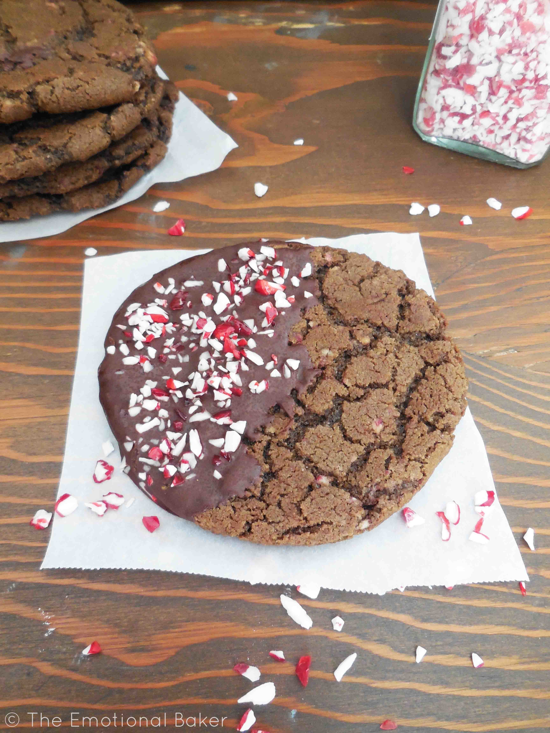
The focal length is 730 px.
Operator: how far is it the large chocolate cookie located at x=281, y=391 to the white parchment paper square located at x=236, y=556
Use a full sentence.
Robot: distance from the large chocolate cookie located at x=281, y=391 to the white parchment paper square located at x=236, y=556 is roughly 51 millimetres
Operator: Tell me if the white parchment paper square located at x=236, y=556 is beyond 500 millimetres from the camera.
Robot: No
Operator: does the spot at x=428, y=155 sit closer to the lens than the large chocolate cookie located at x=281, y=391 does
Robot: No
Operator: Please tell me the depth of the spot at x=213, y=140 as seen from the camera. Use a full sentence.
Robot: The camera is separated from the spot at x=213, y=140 by 306 millimetres.
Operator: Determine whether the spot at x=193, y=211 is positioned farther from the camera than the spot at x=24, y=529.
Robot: Yes
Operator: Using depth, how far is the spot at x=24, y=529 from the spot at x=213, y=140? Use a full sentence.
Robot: The spot at x=24, y=529 and the spot at x=213, y=140 are 175 millimetres apart.
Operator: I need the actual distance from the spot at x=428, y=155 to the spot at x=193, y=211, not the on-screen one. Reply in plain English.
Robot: Straight-line distance, the spot at x=428, y=155 to the spot at x=193, y=211: 103 millimetres.
